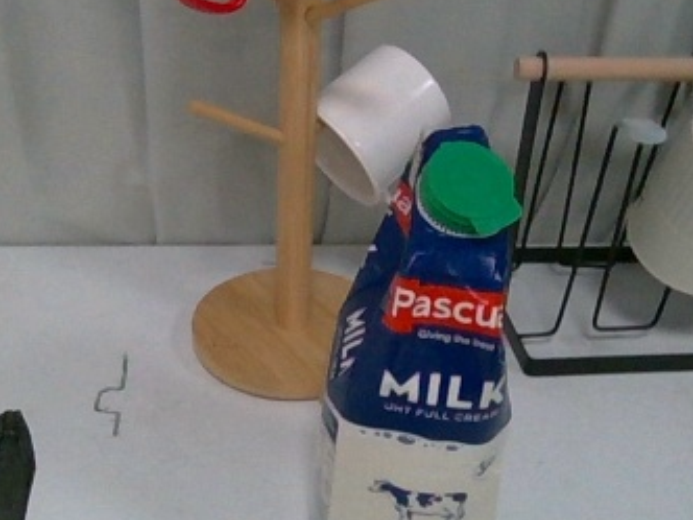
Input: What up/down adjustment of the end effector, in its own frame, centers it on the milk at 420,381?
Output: Down by 11.4 centimeters.
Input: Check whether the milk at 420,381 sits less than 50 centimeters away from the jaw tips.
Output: Yes.
